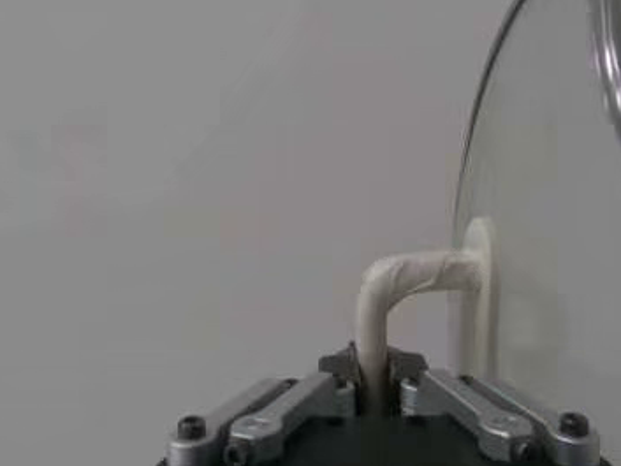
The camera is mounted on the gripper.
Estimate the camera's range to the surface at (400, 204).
52.5 cm
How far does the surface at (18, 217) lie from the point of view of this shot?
55.9 cm
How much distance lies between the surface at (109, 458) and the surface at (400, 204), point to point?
37.9 cm
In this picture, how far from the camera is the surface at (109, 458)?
58.3 cm
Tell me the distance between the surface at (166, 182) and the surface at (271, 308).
15.3 cm
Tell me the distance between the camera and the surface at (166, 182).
54.1 cm
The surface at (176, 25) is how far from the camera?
52.0 cm
